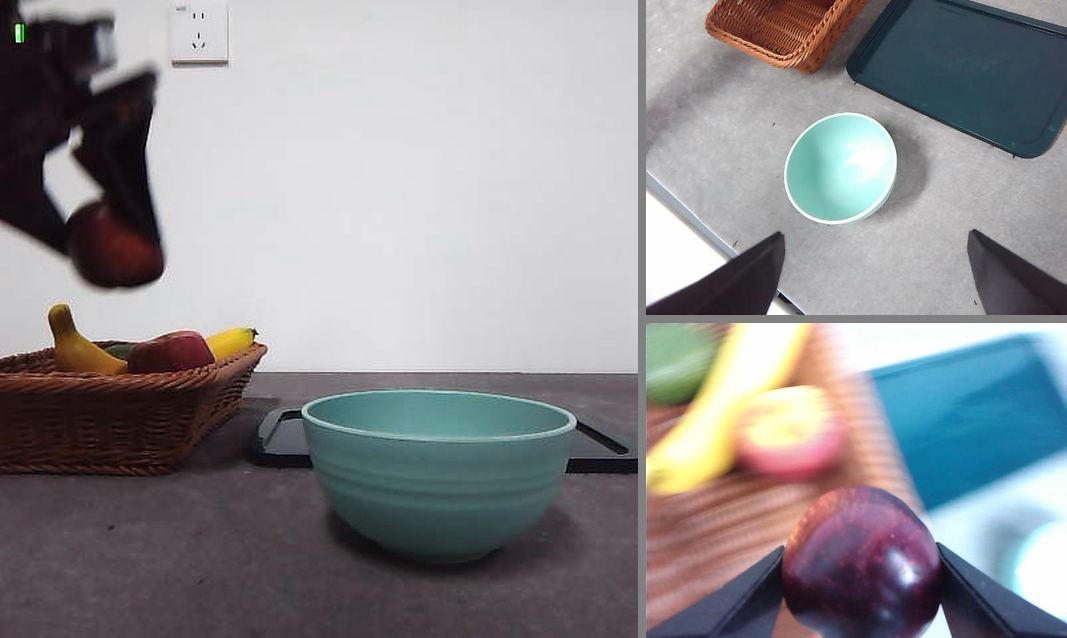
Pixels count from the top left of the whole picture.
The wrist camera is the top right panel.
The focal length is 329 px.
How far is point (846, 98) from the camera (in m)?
0.429
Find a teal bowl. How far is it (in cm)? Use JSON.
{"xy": [841, 167], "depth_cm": 38.6}
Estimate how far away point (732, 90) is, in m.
0.487
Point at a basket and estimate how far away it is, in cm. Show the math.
Location: (787, 21)
Edge pixels: (707, 30), (845, 30)
Span in the image = 845 - 707 = 138 px
Physical span ~ 18.8 cm
Depth = focal length * physical span / span in the image = 329 * 18.8 / 138 = 44.8 cm
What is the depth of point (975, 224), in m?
0.330
